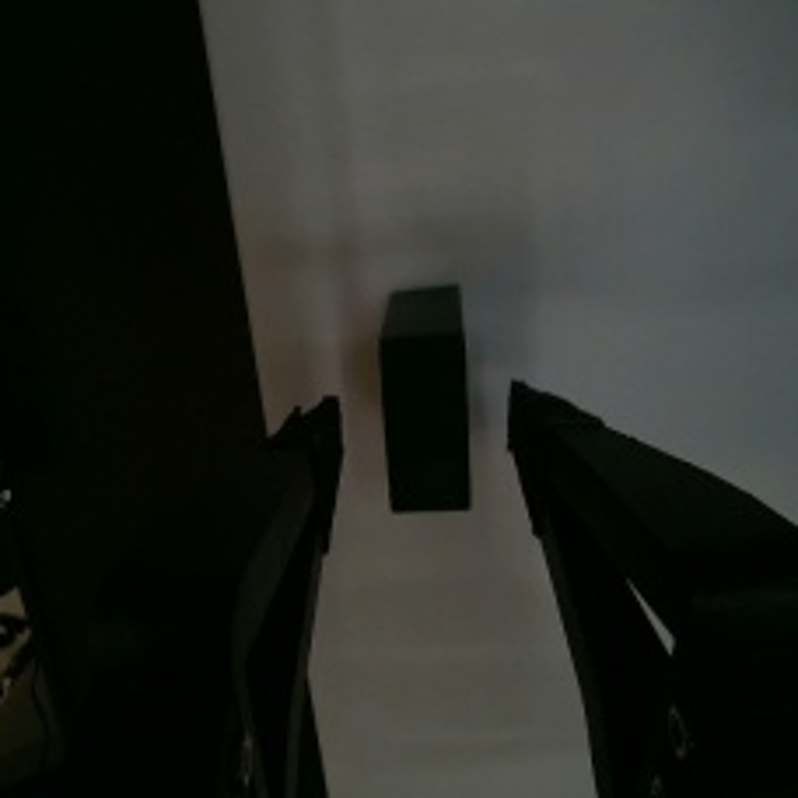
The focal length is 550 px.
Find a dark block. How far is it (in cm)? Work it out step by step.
Pixel: (421, 344)
Opposite edges: (383, 399), (467, 399)
Apparent size = 467 - 383 = 84 px
Actual size ≈ 2.1 cm
Distance from the camera = focal length × actual size / apparent size = 550 × 2.1 / 84 = 13.8 cm
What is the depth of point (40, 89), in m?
0.154
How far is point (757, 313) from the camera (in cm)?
15.5
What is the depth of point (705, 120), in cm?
14.2
